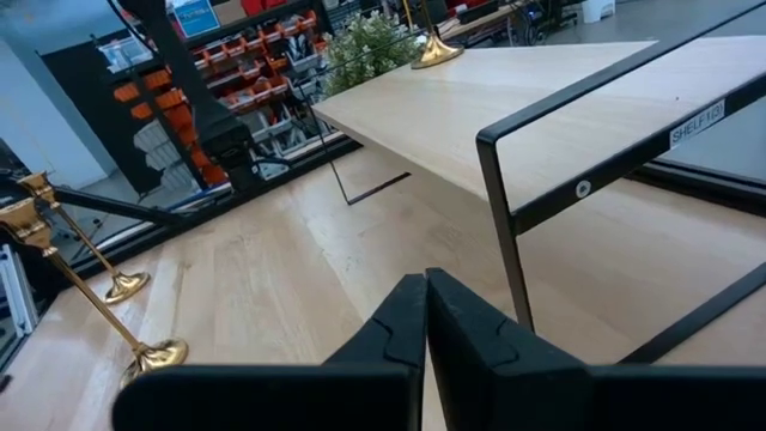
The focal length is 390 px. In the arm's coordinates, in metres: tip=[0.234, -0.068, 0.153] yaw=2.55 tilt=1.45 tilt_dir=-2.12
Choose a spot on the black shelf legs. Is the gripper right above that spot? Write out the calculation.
Black shelf legs: at (509, 228)
Spot straight below the gripper: below the image
Gap right in the image ≈ 0.032 m
Gap up in the image ≈ 0.033 m
Image right, in the arm's axes = (cos(yaw), sin(yaw)) = (cos(2.55), sin(2.55)) = (-0.830, 0.558)
Image up, in the arm's axes = (-sin(yaw), cos(yaw)) = (-0.558, -0.830)
Move = gap right × image right + gap up × image up = 0.032 × (-0.830, 0.558) + 0.033 × (-0.558, -0.830) = (-0.045, -0.010) m
New position = tip + move = (0.234, -0.068) + (-0.045, -0.010) = (0.189, -0.078) m
Distance to move = √((-0.045)² + (-0.010)²) = 0.046 m
Lined up (within 0.02 m)? 0.046 ≥ 0.02, so no
